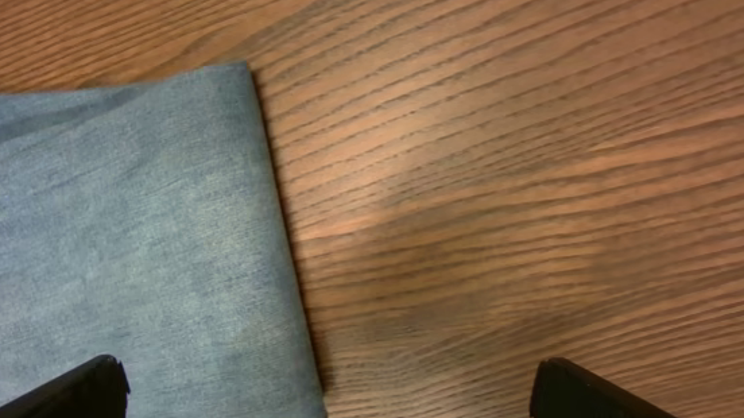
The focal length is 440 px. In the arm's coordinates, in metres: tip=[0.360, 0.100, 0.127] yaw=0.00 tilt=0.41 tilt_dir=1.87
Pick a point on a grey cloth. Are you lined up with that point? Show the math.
Grey cloth: pixel (95, 240)
Spot straight below the gripper: (362, 277)
Gap right in the picture ~ -0.137 m
Gap up in the picture ~ 0.019 m
Picture right, in the arm's axes = (cos(yaw), sin(yaw)) = (cos(0.00), sin(0.00)) = (1.000, 0.000)
Picture up, in the arm's axes = (-sin(yaw), cos(yaw)) = (0.000, 1.000)
Move = gap right * picture right + gap up * picture up = -0.137 * (1.000, 0.000) + 0.019 * (0.000, 1.000) = (-0.137, 0.019) m
New position = tip + move = (0.360, 0.100) + (-0.137, 0.019) = (0.223, 0.119) m
Length of the move = sqrt((-0.137)**2 + 0.019**2) = 0.138 m
Lined up (within 0.02 m)? 0.138 >= 0.02, so no
